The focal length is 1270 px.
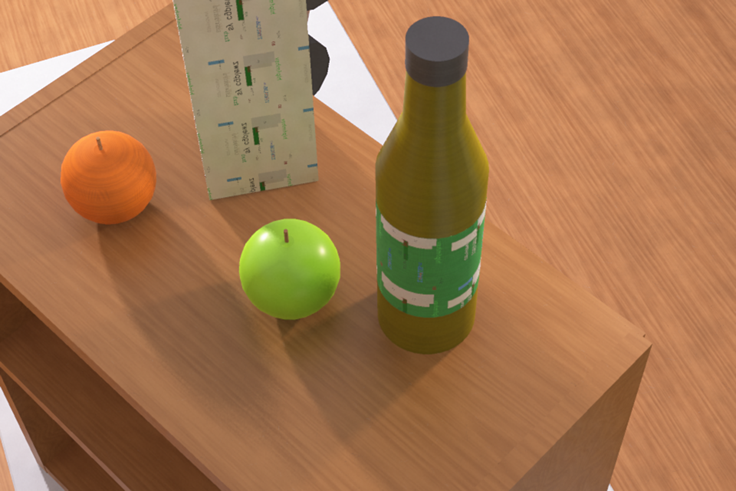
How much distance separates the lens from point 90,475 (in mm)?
1151

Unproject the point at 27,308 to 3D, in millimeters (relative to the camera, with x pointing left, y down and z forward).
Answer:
(269, 50, 1006)

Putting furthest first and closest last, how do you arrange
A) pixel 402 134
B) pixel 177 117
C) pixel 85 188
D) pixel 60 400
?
pixel 60 400 → pixel 177 117 → pixel 85 188 → pixel 402 134

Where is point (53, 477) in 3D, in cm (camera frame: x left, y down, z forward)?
(28.7, 21.1, 116.2)

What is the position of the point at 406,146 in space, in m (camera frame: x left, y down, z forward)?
(-0.019, -0.050, 0.638)

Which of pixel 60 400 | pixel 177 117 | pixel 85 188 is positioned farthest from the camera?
pixel 60 400

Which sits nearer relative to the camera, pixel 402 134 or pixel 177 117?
pixel 402 134

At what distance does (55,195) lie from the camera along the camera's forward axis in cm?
84.1

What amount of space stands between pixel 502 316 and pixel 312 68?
0.569m

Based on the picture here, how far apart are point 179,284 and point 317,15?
0.791m

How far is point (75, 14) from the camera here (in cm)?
259.8

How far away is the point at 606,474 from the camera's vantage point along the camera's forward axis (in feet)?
2.918

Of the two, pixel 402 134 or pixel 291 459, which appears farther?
pixel 291 459

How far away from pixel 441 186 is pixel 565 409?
17.5cm

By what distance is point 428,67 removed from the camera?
59.2cm

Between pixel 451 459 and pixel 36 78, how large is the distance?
0.919m

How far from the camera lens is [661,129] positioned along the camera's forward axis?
2.389m

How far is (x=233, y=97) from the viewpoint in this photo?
0.766 meters

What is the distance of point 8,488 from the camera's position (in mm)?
1967

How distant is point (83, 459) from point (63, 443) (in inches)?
0.92

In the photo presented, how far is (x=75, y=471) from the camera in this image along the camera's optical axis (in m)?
1.154

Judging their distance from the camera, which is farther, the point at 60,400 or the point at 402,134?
the point at 60,400

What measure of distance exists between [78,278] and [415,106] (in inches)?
11.39
